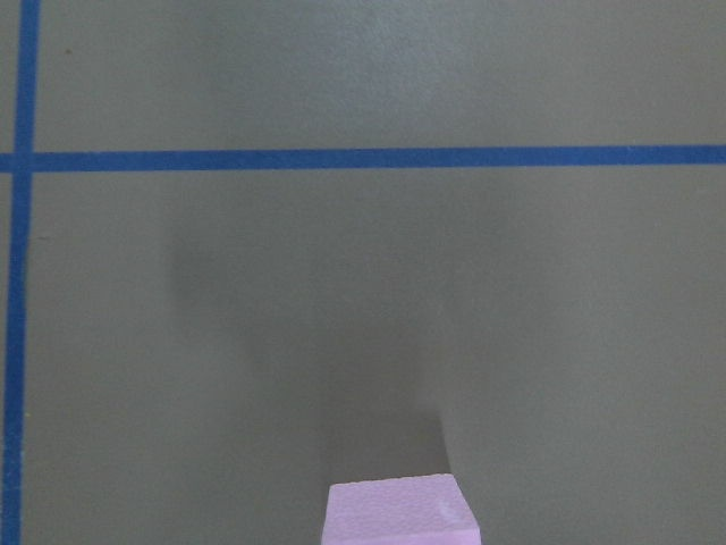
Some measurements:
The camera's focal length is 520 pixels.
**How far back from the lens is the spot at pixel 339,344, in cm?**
About 26.5 cm.

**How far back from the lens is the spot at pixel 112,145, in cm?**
About 26.5 cm.

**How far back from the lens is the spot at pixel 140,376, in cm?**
About 26.2 cm.

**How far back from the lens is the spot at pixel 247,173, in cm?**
About 26.6 cm.

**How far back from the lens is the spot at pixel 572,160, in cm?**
About 26.9 cm.

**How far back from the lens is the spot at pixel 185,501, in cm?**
About 26.1 cm.

